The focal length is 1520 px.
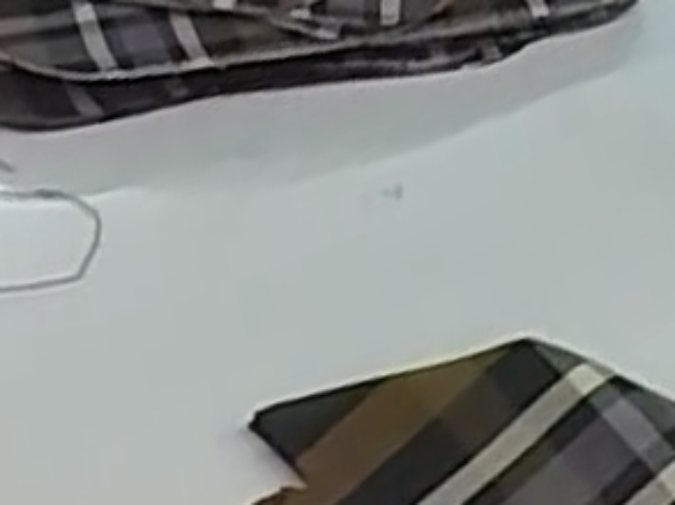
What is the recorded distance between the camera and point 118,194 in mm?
421

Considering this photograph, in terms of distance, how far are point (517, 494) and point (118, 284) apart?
0.14 m

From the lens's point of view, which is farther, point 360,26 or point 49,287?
point 360,26

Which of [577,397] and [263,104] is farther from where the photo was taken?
[263,104]

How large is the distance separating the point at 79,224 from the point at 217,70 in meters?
0.07

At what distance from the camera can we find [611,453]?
32.8cm

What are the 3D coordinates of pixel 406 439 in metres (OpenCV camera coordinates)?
(0.014, 0.040, 0.330)

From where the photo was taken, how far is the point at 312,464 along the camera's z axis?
0.33 m

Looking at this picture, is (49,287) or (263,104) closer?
(49,287)

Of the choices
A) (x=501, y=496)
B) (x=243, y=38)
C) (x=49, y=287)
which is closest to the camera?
(x=501, y=496)

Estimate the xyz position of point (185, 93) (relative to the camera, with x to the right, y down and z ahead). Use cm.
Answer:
(-4.6, -4.8, 45.3)

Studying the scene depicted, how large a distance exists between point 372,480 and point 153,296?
11.4 centimetres

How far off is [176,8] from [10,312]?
106mm

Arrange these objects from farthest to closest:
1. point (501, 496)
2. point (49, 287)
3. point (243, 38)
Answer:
point (243, 38) > point (49, 287) > point (501, 496)

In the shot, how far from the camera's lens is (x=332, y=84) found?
18.29 inches

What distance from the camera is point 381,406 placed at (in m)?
0.34

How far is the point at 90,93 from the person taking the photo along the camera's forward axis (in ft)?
1.44

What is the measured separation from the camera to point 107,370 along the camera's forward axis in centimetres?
43.0

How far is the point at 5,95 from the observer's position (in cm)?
44.6

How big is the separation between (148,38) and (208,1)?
2.1 cm

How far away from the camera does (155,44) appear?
0.45 metres

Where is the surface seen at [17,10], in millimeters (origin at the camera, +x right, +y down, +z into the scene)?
(-95, -72, 444)

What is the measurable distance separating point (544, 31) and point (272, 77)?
91mm
